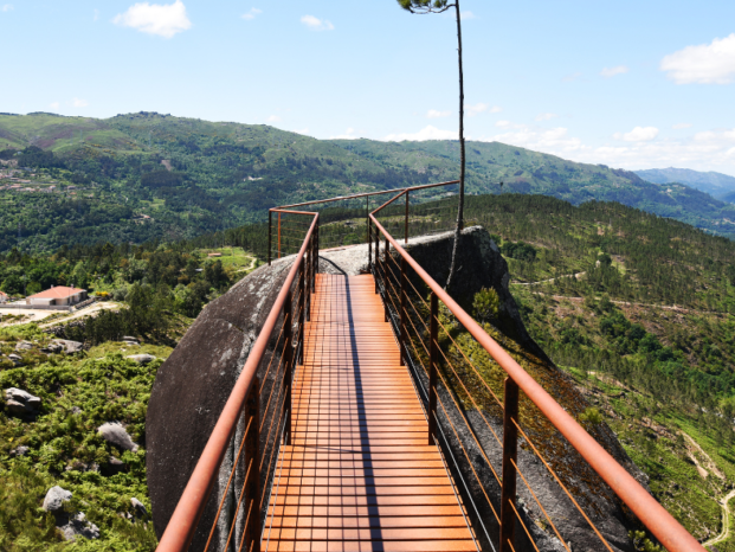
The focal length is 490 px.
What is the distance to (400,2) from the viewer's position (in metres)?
11.3

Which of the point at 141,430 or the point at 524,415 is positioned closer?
the point at 524,415

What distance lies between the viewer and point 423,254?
37.0ft

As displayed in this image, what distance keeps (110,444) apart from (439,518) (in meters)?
14.4

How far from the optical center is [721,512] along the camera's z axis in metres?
50.2

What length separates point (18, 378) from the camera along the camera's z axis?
15.8 meters

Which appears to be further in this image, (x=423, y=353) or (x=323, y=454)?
(x=423, y=353)

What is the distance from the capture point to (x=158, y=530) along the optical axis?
755cm

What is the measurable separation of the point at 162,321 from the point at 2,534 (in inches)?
1893

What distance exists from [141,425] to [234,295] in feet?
31.1

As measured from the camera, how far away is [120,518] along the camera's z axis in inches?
480

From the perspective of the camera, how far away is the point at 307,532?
3224mm

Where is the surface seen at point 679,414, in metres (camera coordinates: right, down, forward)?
(48.67, 21.49, 73.54)

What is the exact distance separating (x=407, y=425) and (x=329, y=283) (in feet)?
18.6

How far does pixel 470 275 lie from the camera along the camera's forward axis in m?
11.6

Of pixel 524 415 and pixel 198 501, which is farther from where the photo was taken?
pixel 524 415

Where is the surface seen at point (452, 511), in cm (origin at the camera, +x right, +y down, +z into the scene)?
(60, 162, 341)

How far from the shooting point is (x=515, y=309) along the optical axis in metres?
11.6

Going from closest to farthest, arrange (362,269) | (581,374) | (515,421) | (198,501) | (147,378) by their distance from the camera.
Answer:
(198,501) < (515,421) < (362,269) < (147,378) < (581,374)

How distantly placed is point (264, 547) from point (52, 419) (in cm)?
1458

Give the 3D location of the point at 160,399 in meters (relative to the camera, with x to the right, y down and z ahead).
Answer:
(-3.52, 2.12, 8.88)

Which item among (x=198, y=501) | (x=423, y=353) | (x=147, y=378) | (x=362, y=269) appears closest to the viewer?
(x=198, y=501)

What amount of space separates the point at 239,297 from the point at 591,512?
6.55 metres
